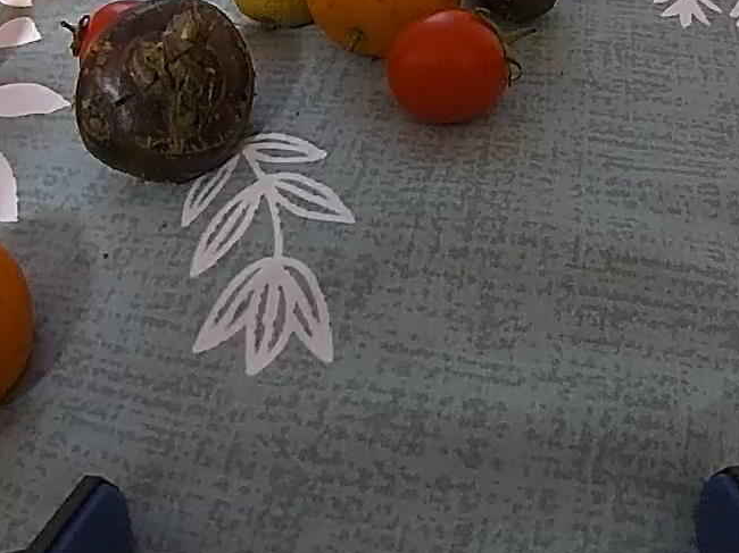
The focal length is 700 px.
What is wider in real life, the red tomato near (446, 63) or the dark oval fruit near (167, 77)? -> the dark oval fruit
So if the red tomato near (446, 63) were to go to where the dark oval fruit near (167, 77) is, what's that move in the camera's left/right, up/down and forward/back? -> left 5.9 centimetres; down 0.4 centimetres; back 0.9 centimetres
